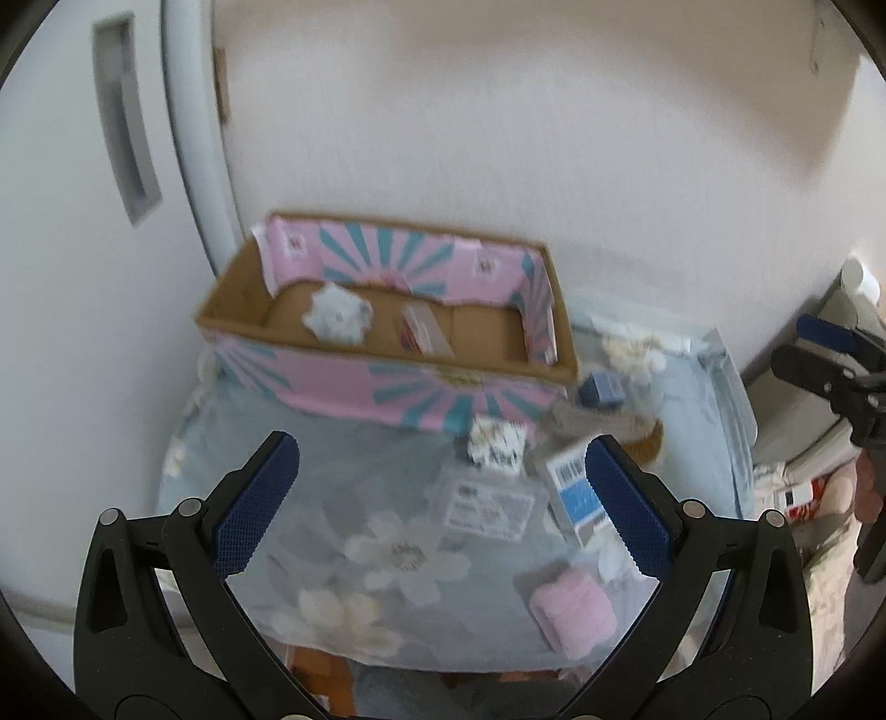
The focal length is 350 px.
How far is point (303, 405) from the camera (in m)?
0.316
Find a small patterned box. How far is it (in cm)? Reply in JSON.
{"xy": [495, 443], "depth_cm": 29.4}
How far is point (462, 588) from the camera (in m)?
0.237
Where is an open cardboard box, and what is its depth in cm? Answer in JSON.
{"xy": [344, 382], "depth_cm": 27.8}
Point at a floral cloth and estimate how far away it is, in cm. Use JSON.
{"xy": [333, 470], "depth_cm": 29.0}
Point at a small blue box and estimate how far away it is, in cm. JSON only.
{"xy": [600, 388], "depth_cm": 33.5}
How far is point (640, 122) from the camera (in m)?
0.241
